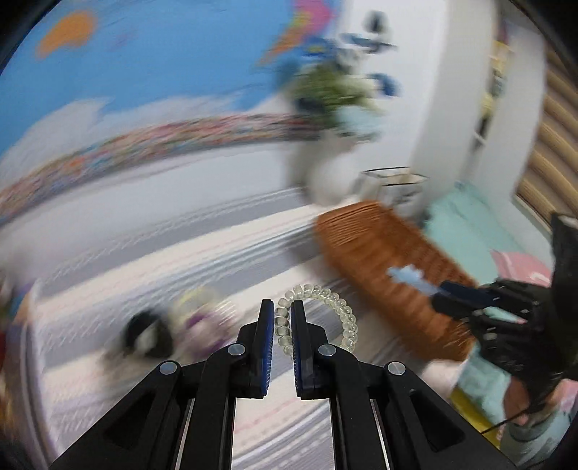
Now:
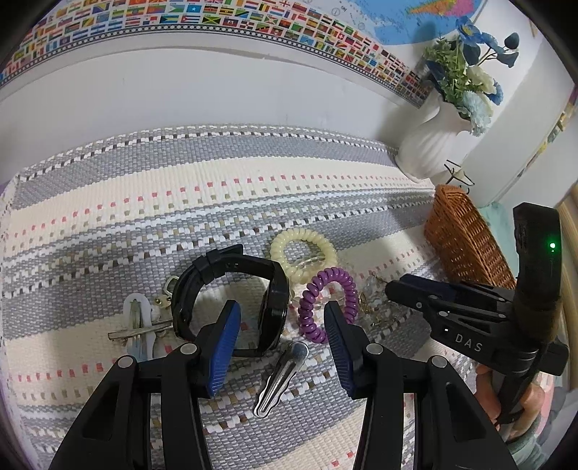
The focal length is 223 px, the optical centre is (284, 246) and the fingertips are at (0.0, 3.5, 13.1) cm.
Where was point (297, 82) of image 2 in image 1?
[190, 178]
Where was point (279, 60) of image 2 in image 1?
[168, 169]
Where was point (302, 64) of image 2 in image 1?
[187, 164]
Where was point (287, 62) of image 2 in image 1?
[175, 168]
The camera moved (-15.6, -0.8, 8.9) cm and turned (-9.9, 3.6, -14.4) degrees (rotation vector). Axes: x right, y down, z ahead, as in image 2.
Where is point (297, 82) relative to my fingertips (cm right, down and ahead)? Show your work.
In image 1: (190, 178)
Lens distortion: too large to triangulate
Estimated depth ≈ 22.5 cm
Right of the camera ≈ 1.7 cm
Down from the camera ≈ -20.6 cm
Offset = (right, down, depth) − fingertips = (1.7, -20.6, 22.5) − (0.0, 3.5, 13.1) = (1.7, -24.1, 9.4) cm
Would closing now pinch that exact spot? no
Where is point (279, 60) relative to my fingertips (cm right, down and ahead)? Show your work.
In image 1: (168, 169)
Lens distortion: too large to triangulate
Estimated depth ≈ 18.9 cm
Right of the camera ≈ -0.5 cm
Down from the camera ≈ -21.4 cm
Offset = (right, down, depth) − fingertips = (-0.5, -21.4, 18.9) − (0.0, 3.5, 13.1) = (-0.5, -24.9, 5.8) cm
Would closing now pinch that exact spot? no
